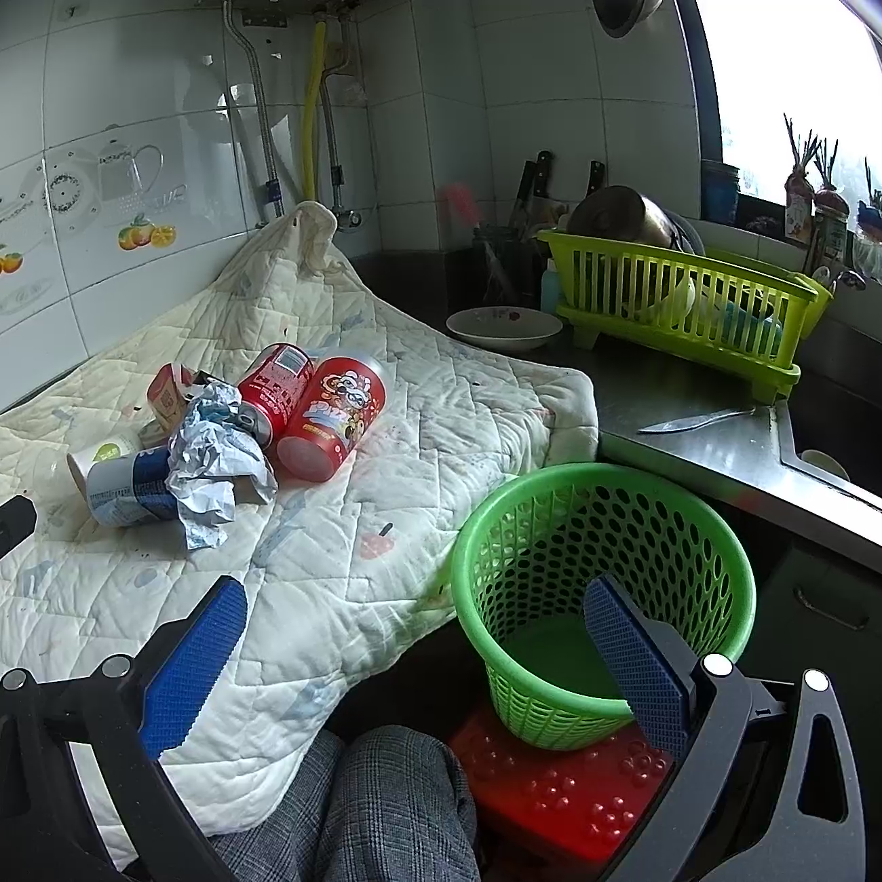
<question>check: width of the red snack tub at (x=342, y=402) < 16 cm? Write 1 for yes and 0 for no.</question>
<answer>1</answer>
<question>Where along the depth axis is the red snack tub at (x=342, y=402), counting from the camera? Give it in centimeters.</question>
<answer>36.4 cm from the camera.</answer>
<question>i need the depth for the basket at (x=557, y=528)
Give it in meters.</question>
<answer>Depth: 0.442 m.</answer>
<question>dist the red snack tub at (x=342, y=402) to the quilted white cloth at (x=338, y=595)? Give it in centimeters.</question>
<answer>Around 17.0 cm, point to point.</answer>
